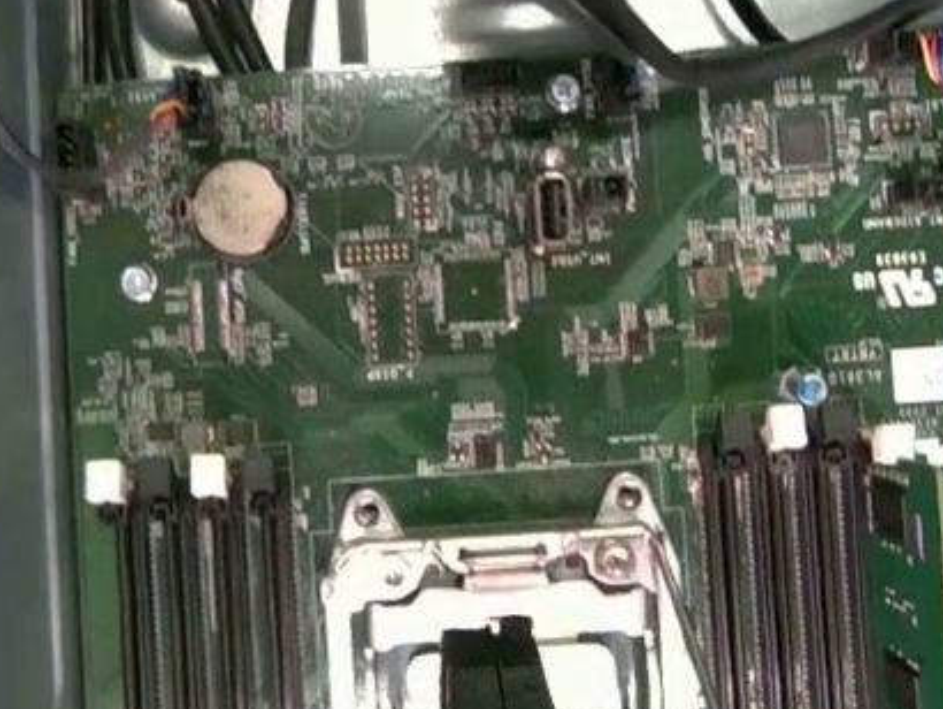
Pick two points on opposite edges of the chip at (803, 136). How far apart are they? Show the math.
Physical span ≈ 1.3 cm
Opposite edges: (803, 109), (803, 166)
Span in the image = 166 - 109 = 57 px
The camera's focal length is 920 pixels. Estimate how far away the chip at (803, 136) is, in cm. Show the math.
Depth = focal length * physical span / span in the image = 920 * 1.3 / 57 = 21.0 cm
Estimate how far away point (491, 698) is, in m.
0.13
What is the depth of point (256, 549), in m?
0.19
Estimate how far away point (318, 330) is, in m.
0.20
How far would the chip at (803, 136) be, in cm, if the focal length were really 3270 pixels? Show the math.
Depth = focal length * physical span / span in the image = 3270 * 1.3 / 57 = 74.6 cm
